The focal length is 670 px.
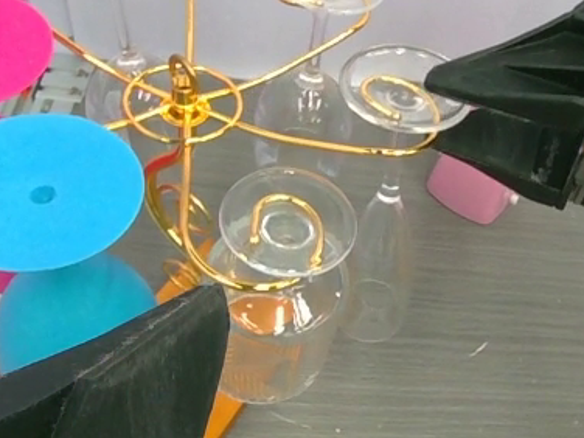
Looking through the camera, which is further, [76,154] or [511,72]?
[511,72]

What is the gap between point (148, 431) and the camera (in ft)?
0.38

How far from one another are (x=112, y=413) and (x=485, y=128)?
0.29 m

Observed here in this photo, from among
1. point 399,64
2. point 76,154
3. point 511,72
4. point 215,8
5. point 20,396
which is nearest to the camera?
point 20,396

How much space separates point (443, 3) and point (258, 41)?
0.22m

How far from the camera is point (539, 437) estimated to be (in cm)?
58.2

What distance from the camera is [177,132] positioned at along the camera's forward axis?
0.35m

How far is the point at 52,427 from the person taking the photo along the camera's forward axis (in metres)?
0.09

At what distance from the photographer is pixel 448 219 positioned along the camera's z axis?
0.72 meters

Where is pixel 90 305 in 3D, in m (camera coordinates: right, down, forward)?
(-0.087, 0.039, 0.326)

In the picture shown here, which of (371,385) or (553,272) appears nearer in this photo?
(371,385)

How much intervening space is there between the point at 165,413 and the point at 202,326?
0.87 inches

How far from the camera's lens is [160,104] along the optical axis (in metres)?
0.36

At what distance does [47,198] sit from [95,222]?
0.077 ft

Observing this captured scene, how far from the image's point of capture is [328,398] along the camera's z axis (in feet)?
1.96

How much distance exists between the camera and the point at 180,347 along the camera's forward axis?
0.13m

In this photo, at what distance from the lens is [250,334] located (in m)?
0.29

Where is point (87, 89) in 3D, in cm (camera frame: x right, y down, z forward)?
(-22.0, -14.5, 80.8)

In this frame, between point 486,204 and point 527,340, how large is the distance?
153 millimetres

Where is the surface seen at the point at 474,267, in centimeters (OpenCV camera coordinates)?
(19.3, 5.2, 68.7)

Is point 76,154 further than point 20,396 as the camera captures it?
Yes

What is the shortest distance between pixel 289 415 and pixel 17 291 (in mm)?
320

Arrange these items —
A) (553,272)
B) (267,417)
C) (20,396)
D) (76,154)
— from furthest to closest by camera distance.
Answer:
(553,272), (267,417), (76,154), (20,396)
